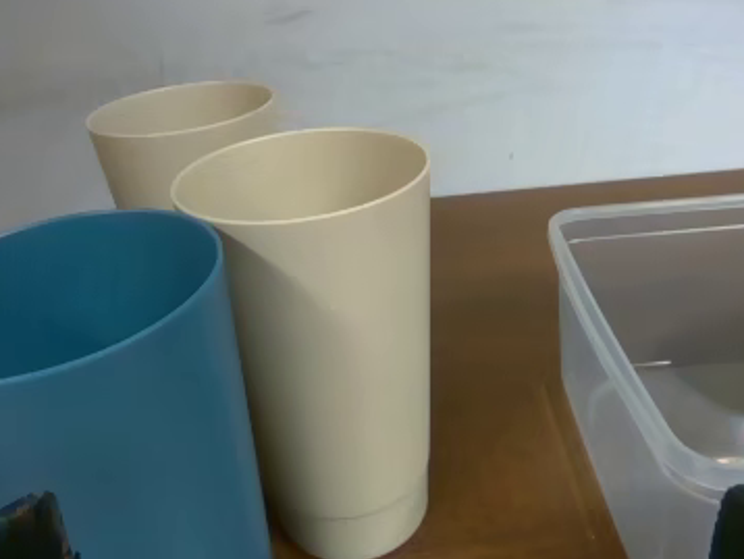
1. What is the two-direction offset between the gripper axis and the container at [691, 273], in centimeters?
right by 15.6 cm / down by 8.1 cm
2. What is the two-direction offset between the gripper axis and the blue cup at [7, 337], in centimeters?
left by 13.5 cm / down by 4.5 cm
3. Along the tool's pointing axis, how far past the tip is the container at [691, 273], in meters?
0.258 m
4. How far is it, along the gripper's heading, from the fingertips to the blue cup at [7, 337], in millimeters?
128 mm
